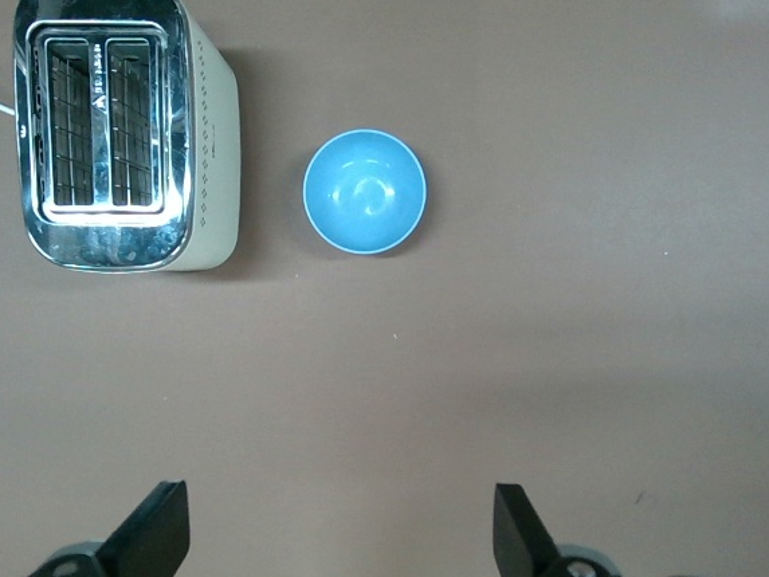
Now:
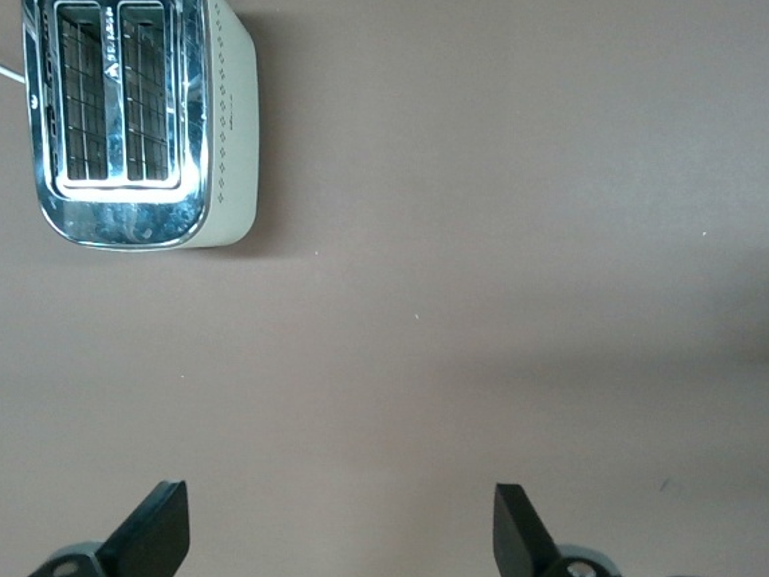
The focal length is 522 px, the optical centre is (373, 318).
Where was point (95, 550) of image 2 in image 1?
on the gripper
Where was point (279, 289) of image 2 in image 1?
[261, 310]
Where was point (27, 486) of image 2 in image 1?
[6, 512]
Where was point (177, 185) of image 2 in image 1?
[161, 210]
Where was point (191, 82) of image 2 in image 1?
[175, 114]
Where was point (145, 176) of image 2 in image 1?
[130, 201]
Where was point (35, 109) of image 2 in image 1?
[24, 138]
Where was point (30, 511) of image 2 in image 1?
[8, 539]
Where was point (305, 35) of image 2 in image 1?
[284, 70]
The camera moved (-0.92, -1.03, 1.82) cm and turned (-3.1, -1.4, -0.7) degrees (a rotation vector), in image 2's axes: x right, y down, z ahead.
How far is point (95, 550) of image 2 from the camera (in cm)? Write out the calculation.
Same point in image 1: it moves with the camera, so can't triangulate
Estimated depth ≈ 11.8 cm
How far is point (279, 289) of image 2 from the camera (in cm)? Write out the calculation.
Same point in image 1: (261, 310)
Lens distortion: small
Corrected for the turn = (261, 310) rotated by (3.1, 1.4, 0.7) degrees = (274, 281)
Shift in y = 281 − 289 = -8 px, too small to triangulate
Estimated depth ≈ 61.4 cm
